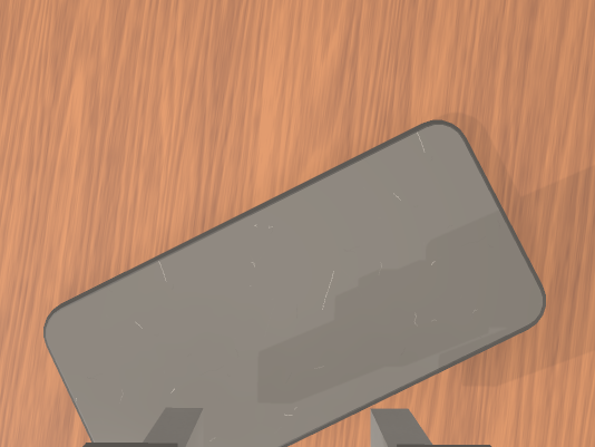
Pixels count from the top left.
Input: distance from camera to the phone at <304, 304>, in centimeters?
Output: Approximately 16.1 centimetres.
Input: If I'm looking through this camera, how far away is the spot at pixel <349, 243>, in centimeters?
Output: Roughly 16.2 centimetres from the viewpoint.
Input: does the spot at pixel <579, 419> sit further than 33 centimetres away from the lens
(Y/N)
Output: N.
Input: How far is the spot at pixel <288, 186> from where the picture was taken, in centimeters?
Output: Somewhere near 17.0 centimetres.
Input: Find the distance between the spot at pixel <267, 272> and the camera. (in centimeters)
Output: It's roughly 16.1 centimetres from the lens.
